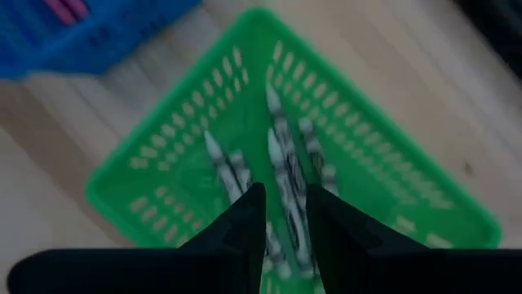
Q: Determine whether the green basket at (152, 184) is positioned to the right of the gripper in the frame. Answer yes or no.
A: no
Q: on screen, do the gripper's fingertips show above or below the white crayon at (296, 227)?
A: In the shot, the gripper's fingertips are above the white crayon at (296, 227).
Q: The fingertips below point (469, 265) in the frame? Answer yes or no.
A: No.
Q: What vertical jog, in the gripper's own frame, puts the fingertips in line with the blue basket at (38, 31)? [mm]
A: Shift 65 millimeters up.
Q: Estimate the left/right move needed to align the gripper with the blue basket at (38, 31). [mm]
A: 134 millimeters left, more or less.
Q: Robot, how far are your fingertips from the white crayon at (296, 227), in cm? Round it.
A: It measures 6 centimeters.
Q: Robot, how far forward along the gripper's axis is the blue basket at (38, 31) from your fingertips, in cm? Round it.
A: 6 centimeters along the approach axis.
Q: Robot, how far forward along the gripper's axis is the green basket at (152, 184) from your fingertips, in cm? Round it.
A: 3 centimeters from the fingertips.
